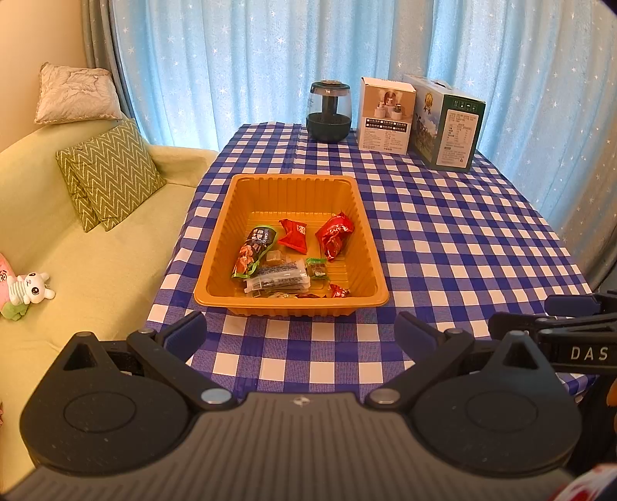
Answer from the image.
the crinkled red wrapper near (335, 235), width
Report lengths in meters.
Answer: About 0.044 meters
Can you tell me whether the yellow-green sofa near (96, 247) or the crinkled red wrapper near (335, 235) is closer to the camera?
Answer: The crinkled red wrapper
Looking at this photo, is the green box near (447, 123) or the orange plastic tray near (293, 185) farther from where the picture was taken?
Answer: The green box
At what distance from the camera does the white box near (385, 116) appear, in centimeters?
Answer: About 67.5 centimeters
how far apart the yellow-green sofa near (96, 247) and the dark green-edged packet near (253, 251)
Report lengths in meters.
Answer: About 0.902 meters
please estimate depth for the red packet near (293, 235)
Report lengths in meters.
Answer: About 0.445 meters
